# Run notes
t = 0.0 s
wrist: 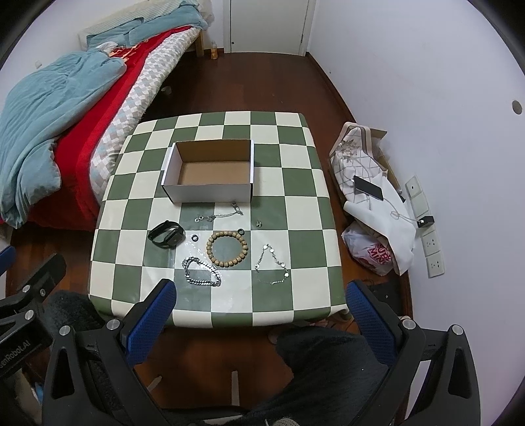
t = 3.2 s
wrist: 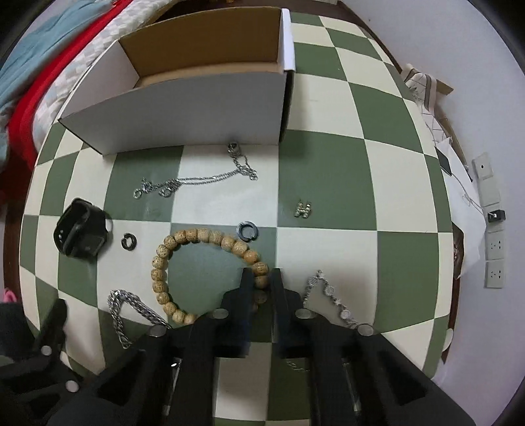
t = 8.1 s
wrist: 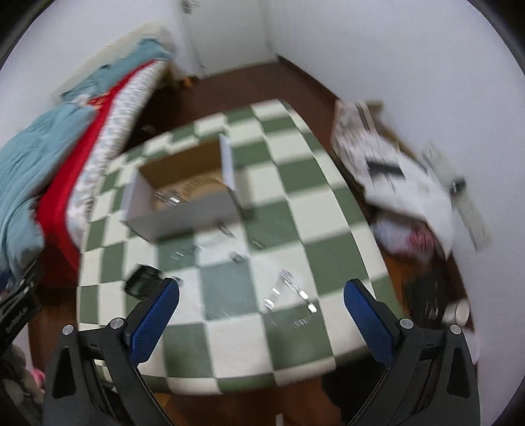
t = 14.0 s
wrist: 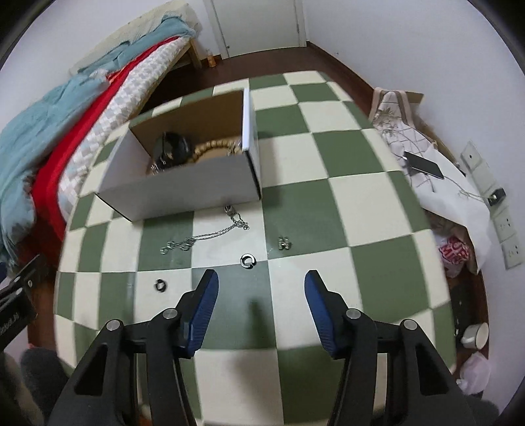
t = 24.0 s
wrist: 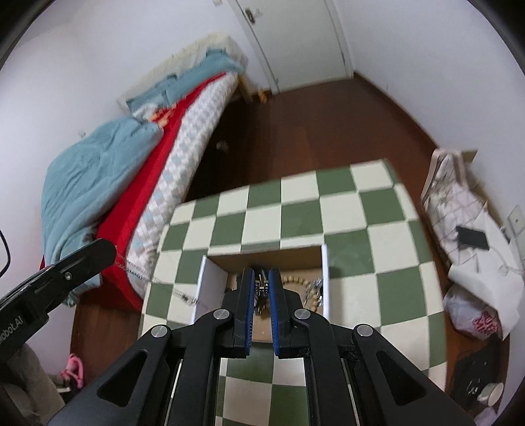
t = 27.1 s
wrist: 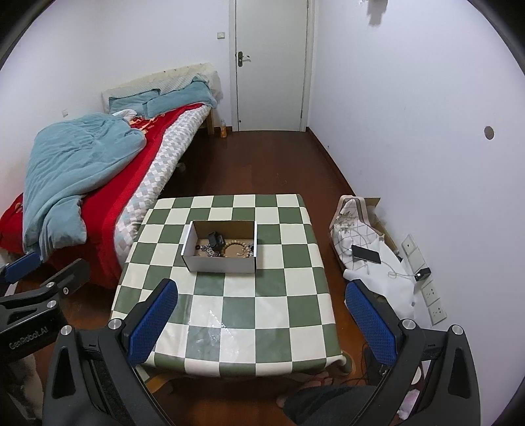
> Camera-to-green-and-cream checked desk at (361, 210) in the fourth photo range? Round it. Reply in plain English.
Maybe 19 centimetres.
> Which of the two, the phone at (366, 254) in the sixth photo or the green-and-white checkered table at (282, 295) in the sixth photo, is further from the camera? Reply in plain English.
Probably the phone.
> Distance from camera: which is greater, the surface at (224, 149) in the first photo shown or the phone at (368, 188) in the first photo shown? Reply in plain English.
The phone at (368, 188) in the first photo shown.
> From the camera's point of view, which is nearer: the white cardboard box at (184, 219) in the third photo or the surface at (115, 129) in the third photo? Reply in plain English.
It looks like the white cardboard box at (184, 219) in the third photo is nearer.
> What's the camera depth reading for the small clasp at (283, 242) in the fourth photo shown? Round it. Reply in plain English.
Around 19 centimetres.
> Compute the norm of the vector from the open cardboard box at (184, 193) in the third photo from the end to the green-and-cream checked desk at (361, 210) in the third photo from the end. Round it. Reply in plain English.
roughly 18 centimetres
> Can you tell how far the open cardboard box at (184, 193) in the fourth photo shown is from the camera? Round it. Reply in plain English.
Its depth is about 19 centimetres.
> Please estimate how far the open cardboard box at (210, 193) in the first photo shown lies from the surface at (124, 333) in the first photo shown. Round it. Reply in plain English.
Around 36 centimetres.
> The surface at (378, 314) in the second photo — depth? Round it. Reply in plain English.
It's about 12 centimetres away.
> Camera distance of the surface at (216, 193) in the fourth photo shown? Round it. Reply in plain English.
19 centimetres.
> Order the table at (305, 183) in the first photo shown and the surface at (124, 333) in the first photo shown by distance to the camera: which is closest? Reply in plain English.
The surface at (124, 333) in the first photo shown is nearer the lens.
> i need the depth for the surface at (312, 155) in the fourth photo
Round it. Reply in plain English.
23 centimetres from the camera.
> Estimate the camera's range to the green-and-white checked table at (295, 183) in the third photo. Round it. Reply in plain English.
Its depth is about 33 centimetres.
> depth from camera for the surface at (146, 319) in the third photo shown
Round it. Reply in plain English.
Depth: 7 centimetres.
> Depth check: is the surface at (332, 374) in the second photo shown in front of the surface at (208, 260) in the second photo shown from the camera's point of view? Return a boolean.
True
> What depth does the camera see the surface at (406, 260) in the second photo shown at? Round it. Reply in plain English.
It's about 13 centimetres away.
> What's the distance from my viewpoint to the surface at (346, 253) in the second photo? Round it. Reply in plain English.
About 13 centimetres.
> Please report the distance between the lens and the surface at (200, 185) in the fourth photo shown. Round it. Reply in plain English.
Close to 18 centimetres.
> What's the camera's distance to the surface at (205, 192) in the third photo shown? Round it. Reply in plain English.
Roughly 35 centimetres from the viewpoint.
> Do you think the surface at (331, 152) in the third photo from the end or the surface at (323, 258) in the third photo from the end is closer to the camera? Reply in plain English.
It's the surface at (323, 258) in the third photo from the end.
